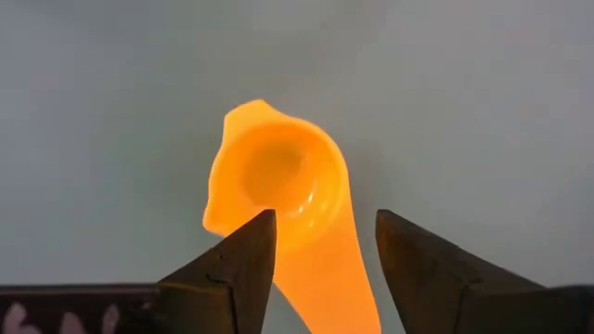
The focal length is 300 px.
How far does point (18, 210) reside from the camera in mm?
116

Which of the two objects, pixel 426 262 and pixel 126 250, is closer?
pixel 426 262

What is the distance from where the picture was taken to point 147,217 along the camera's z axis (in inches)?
5.00

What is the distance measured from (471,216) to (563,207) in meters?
0.064

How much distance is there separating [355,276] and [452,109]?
95 millimetres

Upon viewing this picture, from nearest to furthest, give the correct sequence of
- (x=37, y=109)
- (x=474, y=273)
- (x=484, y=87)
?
(x=474, y=273), (x=37, y=109), (x=484, y=87)

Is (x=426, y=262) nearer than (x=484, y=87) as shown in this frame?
Yes

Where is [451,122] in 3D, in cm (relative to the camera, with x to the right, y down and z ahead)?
(7.7, -2.4, 15.1)

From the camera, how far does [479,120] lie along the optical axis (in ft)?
0.506

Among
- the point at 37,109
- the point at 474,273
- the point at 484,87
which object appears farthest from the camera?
the point at 484,87

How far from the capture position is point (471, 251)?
16.5 cm

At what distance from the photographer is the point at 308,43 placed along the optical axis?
5.15 inches

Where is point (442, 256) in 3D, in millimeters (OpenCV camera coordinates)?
(33, 20, 69)

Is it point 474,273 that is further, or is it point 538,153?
point 538,153

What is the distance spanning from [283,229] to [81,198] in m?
0.083

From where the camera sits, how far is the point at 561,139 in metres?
0.168

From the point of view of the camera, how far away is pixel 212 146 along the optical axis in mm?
128

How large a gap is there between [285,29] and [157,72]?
56 mm

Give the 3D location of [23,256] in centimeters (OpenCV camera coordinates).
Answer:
(-11.0, 3.5, 11.9)

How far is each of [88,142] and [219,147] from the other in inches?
1.99

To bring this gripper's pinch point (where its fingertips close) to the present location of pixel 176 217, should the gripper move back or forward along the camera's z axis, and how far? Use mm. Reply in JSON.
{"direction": "forward", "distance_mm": 20}

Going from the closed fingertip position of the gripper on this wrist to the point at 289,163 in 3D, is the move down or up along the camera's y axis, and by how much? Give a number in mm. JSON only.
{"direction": "up", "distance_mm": 22}

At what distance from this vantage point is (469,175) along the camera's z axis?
15.8 cm

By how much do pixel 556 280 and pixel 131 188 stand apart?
241 millimetres

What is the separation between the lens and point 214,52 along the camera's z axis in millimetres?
124

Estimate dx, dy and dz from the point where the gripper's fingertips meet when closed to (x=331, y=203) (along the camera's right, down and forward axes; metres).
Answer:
(0.003, -0.006, 0.009)

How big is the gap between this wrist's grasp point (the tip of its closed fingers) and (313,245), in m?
0.018
